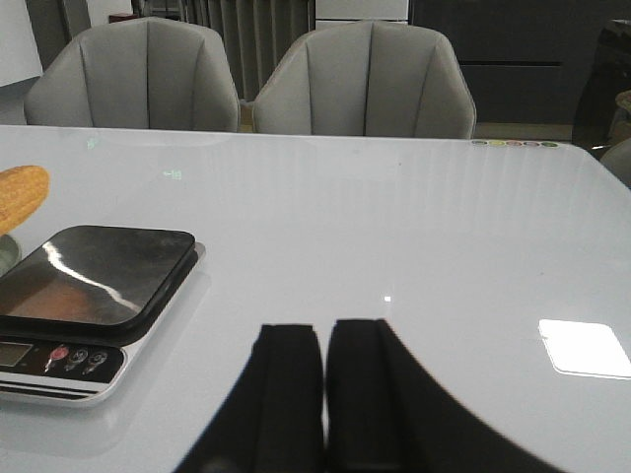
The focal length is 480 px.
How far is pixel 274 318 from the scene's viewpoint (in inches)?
15.99

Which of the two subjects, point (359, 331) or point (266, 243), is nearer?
point (359, 331)

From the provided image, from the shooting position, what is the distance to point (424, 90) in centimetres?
105.1

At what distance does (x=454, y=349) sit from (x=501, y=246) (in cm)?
17.8

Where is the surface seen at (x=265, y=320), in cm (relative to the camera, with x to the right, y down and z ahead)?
(-3.9, 8.0, 40.3)

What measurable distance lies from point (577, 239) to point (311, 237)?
28.4 cm

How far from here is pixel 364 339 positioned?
0.108 meters

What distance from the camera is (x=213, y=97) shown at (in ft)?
3.550

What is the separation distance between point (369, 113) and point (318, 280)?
2.464 feet

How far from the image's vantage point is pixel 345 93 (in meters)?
1.122

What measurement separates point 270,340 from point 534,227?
0.513 m

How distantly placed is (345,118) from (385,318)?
2.627ft

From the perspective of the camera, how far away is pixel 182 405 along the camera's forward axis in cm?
32.6

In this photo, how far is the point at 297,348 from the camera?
10.5cm

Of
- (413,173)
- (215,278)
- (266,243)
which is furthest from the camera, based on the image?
(413,173)

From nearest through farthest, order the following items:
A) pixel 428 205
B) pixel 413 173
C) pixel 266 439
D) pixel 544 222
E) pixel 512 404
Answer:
pixel 266 439
pixel 512 404
pixel 544 222
pixel 428 205
pixel 413 173

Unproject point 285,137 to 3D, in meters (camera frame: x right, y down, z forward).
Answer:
(-0.048, -0.155, 0.857)

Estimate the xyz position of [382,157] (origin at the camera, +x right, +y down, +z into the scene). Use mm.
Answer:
(109, -107, 764)

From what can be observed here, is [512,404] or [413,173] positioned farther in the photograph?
[413,173]

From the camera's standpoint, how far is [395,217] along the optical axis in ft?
1.884

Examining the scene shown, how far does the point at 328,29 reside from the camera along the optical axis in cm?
112.4

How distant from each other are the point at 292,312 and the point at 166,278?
4.25 inches

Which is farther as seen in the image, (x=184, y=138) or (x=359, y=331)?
(x=184, y=138)
